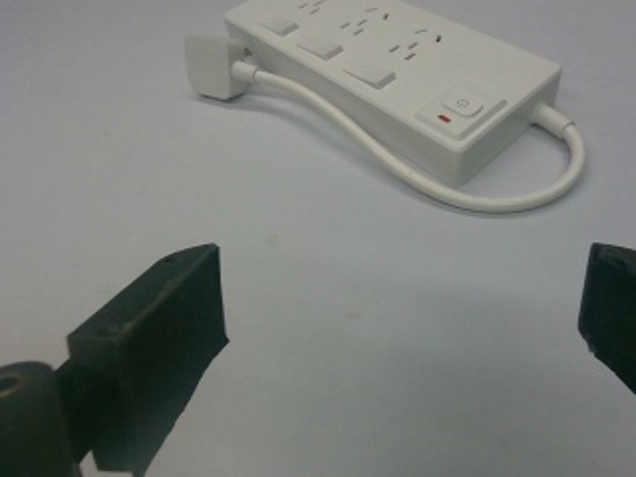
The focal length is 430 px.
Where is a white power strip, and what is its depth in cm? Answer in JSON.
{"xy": [444, 92], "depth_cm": 22.0}
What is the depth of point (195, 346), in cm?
8.2
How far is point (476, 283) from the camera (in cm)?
18.2
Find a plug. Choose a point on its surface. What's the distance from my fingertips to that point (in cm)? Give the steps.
Where the fingertips would meet: pixel (395, 263), depth ~ 11.2 cm
Plug: pixel (213, 52), depth ~ 26.1 cm
Ahead = object depth - fingertip depth = 26.1 - 11.2 = 14.9 cm
Right of the fingertips ~ -9.8 cm
Down from the fingertips ~ -11.9 cm
Distance = sqrt(ahead**2 + right**2 + down**2) = sqrt(14.9**2 + (-9.8)**2 + (-11.9)**2) = 21.4 cm
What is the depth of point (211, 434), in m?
0.16
